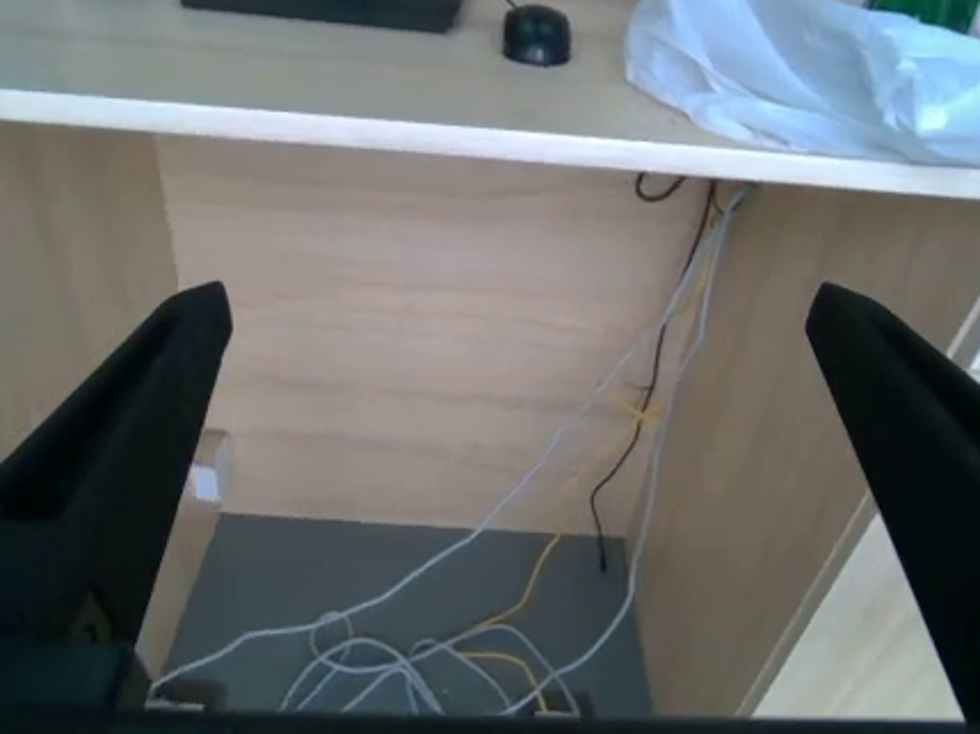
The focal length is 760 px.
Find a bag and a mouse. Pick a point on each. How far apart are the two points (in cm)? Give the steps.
Bag: at (798, 72), depth ≈ 43.0 cm
Mouse: at (540, 26), depth ≈ 55.3 cm
Offset in the image plane ≈ 15.6 cm
Depth offset = 55.3 - 43.0 = 12.3 cm
Distance = sqrt(offset in the image plane^2 + depth offset^2) = sqrt(15.6^2 + 12.3^2) = 19.9 cm
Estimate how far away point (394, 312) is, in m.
1.085
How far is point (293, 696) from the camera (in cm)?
112.4
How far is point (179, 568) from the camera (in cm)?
116.0
